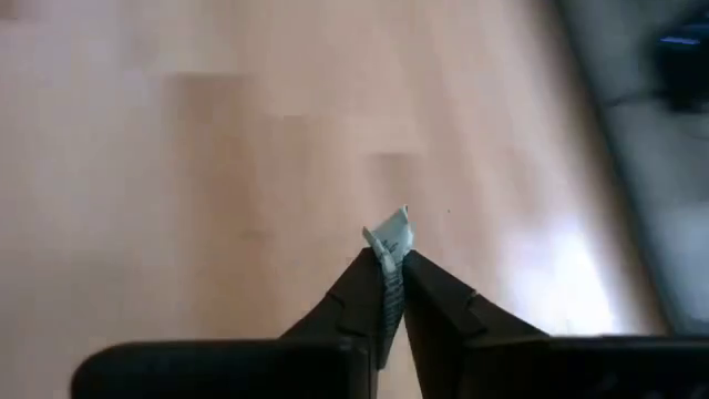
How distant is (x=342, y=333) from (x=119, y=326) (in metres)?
0.118

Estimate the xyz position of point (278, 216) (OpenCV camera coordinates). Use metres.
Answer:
(-0.039, 0.008, 0.172)

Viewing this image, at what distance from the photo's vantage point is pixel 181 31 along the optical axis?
175 millimetres

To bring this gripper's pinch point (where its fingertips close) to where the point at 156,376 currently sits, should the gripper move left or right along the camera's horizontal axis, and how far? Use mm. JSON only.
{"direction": "left", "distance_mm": 31}

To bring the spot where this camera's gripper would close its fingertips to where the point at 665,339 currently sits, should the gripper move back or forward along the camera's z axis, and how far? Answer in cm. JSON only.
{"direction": "back", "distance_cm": 7.3}

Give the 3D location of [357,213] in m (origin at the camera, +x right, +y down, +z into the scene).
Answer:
(-0.002, 0.007, 0.189)

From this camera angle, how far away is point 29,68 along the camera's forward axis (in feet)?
0.473

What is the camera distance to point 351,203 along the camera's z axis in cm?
19.0

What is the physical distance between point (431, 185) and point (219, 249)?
0.123 m

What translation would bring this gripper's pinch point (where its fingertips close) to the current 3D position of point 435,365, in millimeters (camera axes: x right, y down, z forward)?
(5, 15, -37)

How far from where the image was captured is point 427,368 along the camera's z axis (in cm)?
7.9

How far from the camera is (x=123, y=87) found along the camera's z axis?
15.7 centimetres

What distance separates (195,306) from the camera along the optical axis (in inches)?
5.78

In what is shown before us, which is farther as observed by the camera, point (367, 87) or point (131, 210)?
point (367, 87)

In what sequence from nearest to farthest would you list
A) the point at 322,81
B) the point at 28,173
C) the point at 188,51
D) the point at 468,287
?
1. the point at 468,287
2. the point at 28,173
3. the point at 188,51
4. the point at 322,81

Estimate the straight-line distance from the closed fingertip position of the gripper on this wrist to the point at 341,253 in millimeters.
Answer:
74

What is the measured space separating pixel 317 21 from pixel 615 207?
0.267m

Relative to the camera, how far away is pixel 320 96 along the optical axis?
0.652 feet

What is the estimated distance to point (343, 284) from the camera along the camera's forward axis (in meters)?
0.081

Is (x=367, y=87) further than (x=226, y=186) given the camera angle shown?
Yes

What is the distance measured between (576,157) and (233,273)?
10.53 inches

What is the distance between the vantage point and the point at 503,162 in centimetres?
24.6

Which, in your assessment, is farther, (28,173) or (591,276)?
(591,276)

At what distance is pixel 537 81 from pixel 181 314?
0.968 ft

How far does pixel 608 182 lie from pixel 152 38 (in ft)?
1.094

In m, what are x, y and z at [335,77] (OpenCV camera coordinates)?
(-0.015, -0.071, 0.207)

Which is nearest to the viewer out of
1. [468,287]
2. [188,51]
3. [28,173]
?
[468,287]
